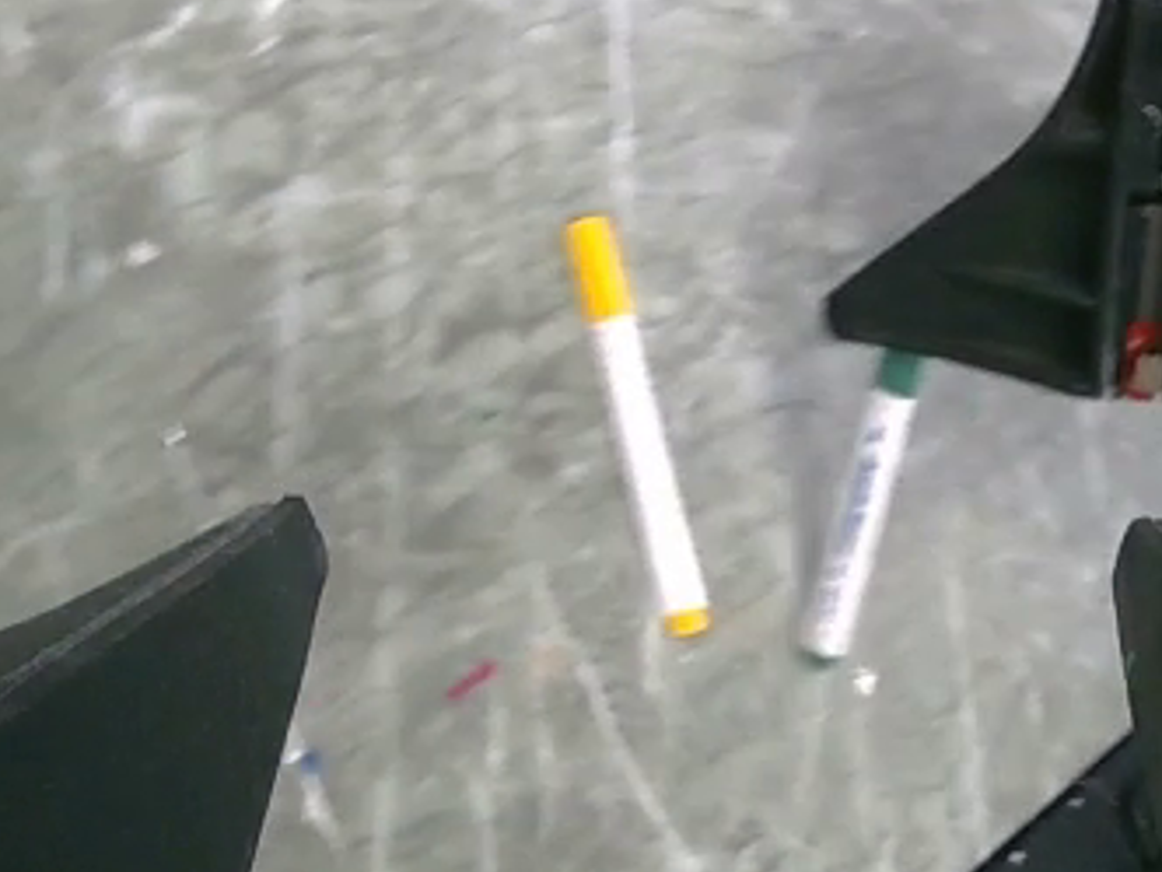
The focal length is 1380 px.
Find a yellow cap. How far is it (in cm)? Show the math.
Location: (593, 246)
Edge pixels: (587, 220), (610, 315)
Apparent span = √((610 - 587)² + (315 - 220)²) = 98 px
Physical span ≈ 2.9 cm
Depth = focal length · physical span / apparent span = 1380 · 2.9 / 98 = 40.8 cm
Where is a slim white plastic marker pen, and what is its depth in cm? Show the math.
Location: (642, 443)
Edge pixels: (585, 218), (691, 635)
Apparent span = √((691 - 585)² + (635 - 218)²) = 430 px
Physical span ≈ 12.3 cm
Depth = focal length · physical span / apparent span = 1380 · 12.3 / 430 = 39.5 cm
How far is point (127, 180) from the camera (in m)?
0.32
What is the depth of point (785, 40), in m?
0.48
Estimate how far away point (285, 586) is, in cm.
13.9
